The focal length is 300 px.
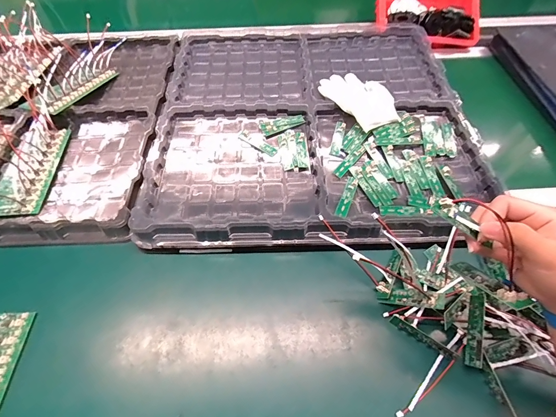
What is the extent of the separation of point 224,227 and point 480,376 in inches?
14.59

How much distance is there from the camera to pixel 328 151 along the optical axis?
0.527 m

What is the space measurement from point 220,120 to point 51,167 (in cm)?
31.5

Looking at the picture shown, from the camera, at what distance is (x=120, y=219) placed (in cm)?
45.4

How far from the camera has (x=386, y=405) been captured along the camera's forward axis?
0.360 meters

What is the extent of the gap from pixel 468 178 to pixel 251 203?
1.192 ft

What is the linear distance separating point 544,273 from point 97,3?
1.539m

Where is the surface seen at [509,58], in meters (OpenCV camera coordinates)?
(0.554, -0.359, 0.730)

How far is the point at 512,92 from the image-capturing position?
722 mm

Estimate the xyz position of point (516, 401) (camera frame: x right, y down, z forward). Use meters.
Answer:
(0.285, 0.231, 0.365)

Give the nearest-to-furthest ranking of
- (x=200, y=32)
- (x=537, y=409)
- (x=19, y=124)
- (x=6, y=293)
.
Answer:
(x=537, y=409) → (x=6, y=293) → (x=19, y=124) → (x=200, y=32)

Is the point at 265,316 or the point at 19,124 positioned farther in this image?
the point at 19,124

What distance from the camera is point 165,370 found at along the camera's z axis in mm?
386

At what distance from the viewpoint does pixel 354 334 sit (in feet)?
1.326

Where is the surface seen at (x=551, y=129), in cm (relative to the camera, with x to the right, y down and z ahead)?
(54.8, -15.8, 61.0)

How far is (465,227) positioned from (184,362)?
0.356 m

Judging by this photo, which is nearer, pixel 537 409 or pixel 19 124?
pixel 537 409

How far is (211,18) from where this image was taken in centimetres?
121.4

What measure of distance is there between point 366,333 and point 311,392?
101 mm

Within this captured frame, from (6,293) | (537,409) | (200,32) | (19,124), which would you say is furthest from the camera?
(200,32)

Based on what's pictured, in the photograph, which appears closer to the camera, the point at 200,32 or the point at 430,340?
the point at 430,340

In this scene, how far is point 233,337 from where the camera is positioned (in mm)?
400

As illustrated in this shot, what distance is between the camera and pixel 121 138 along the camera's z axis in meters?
0.590
